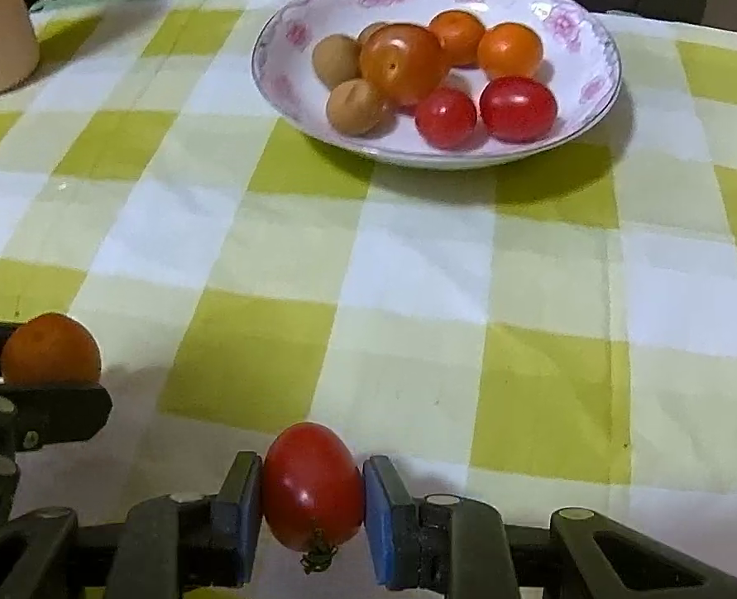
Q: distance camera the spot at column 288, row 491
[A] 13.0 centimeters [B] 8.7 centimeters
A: [A] 13.0 centimeters
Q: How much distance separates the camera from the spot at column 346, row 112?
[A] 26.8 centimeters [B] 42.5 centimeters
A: [A] 26.8 centimeters
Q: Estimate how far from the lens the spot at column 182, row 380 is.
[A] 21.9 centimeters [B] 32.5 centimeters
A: [A] 21.9 centimeters
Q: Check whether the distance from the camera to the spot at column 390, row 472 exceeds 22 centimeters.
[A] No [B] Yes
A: [A] No
